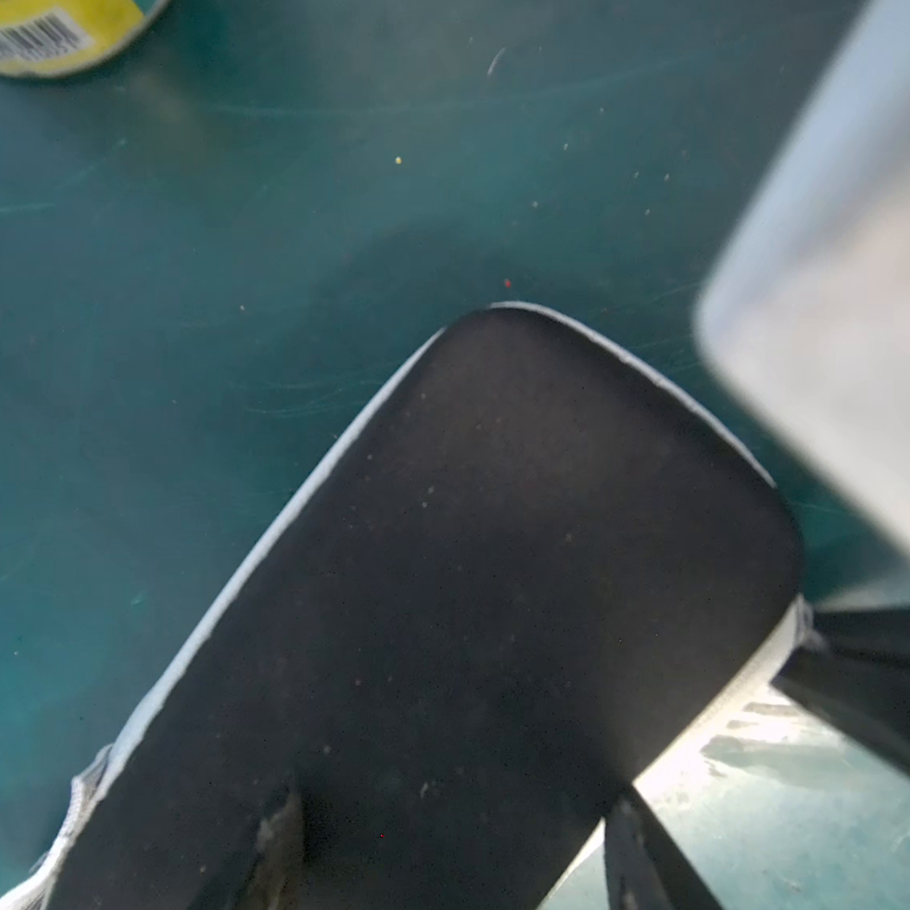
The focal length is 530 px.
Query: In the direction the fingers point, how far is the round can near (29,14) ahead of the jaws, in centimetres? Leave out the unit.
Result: 5
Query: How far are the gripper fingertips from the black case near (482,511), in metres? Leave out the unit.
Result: 0.05
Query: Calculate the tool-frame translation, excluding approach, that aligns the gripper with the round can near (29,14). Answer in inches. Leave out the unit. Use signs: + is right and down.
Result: (-3, -4)
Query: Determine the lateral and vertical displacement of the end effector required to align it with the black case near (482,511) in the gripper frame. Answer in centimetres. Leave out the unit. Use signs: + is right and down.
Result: (1, -4)
